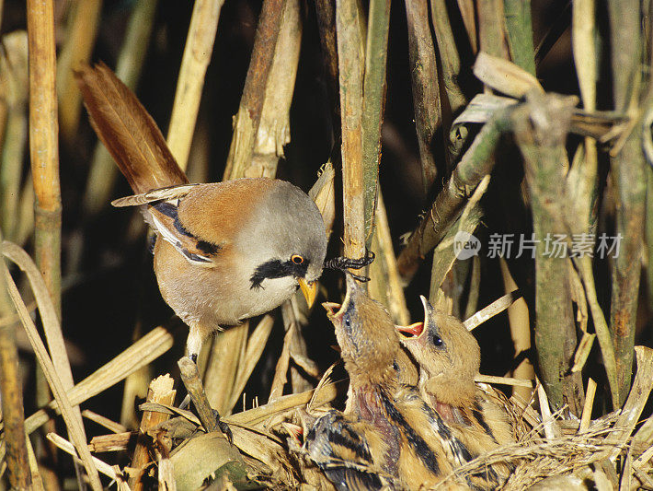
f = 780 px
To grasp the dry reed leaf at pixel 56,381, the gripper must open about 0.01 meters.
The estimate for the length of the chick with open mouth at pixel 376,408 is 0.10 meters.
The estimated distance from the dry reed leaf at pixel 56,381 to the chick with open mouth at pixel 376,408 is 0.15 meters.
